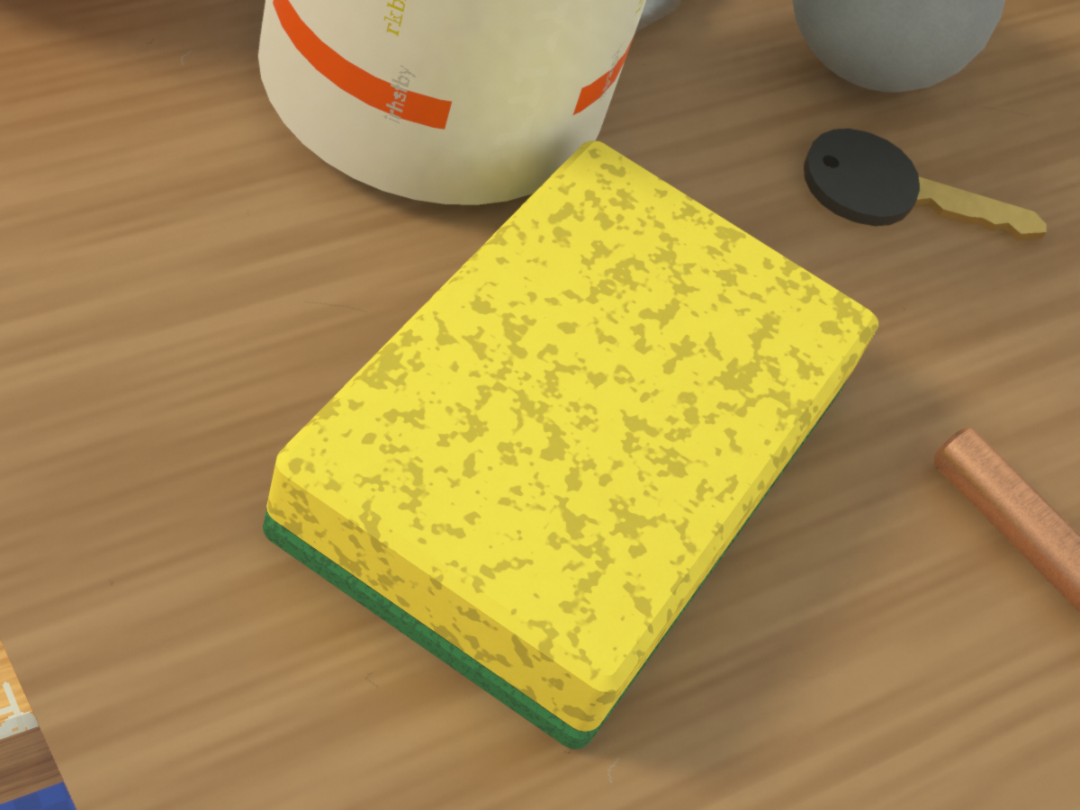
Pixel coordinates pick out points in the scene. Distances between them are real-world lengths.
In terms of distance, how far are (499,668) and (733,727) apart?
0.153 feet

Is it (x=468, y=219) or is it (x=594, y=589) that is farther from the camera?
(x=468, y=219)

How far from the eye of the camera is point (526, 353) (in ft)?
1.141

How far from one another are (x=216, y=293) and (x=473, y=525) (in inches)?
3.28

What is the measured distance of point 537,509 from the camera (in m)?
0.327

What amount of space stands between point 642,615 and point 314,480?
6.1 cm

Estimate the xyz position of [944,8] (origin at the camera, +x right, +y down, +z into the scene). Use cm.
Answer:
(9.0, -8.8, 41.7)

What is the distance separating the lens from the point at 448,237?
39.4 centimetres

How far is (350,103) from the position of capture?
1.230 feet

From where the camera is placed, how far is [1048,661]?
1.193 feet

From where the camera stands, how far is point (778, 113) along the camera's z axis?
0.440 m

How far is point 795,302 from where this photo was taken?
37.1cm

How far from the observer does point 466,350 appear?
0.345 m

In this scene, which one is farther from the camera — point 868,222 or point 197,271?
point 868,222

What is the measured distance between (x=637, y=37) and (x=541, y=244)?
10.0cm

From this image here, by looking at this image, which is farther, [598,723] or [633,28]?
[633,28]

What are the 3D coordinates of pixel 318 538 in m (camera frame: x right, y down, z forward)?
(-0.039, 0.023, 0.329)
